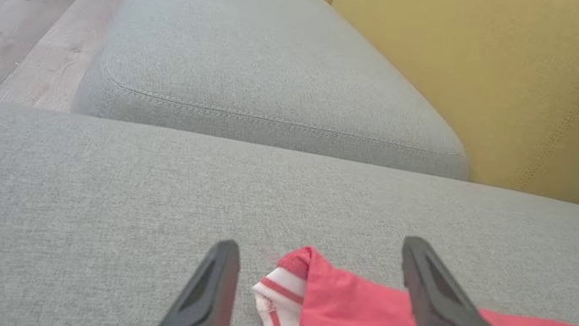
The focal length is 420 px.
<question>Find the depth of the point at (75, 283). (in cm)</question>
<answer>18.7 centimeters.</answer>
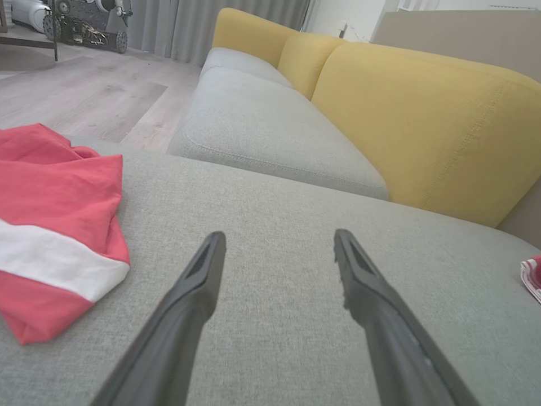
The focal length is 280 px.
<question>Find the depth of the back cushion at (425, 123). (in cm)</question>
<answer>70.6 centimeters.</answer>
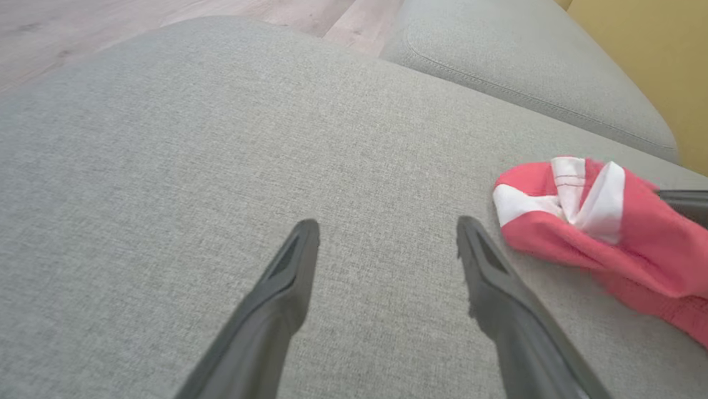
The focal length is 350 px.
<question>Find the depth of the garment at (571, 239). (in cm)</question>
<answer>17.6 centimeters.</answer>
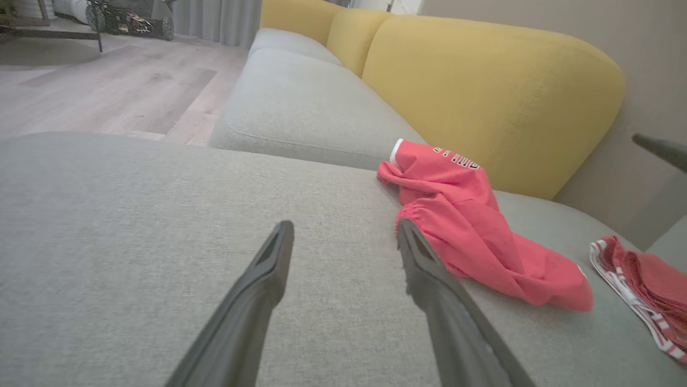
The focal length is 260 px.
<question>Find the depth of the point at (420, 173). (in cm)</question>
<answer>32.0 centimeters.</answer>
